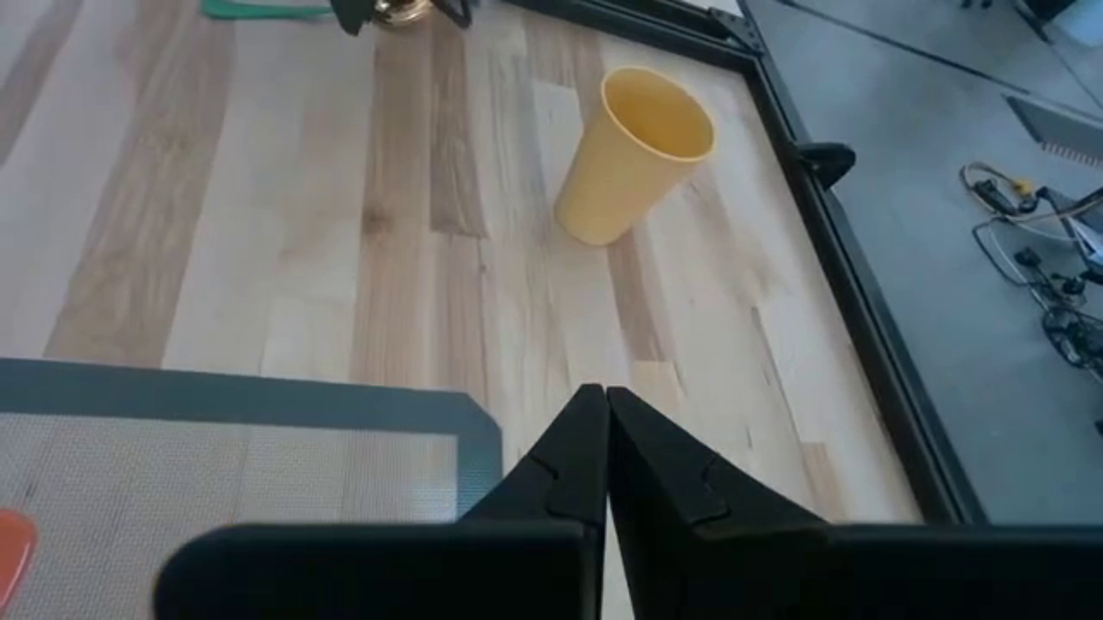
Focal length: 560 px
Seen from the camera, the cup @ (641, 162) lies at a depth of 33.5 cm.
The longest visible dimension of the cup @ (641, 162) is 11.9 cm.
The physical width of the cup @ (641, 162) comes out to 6.9 cm.
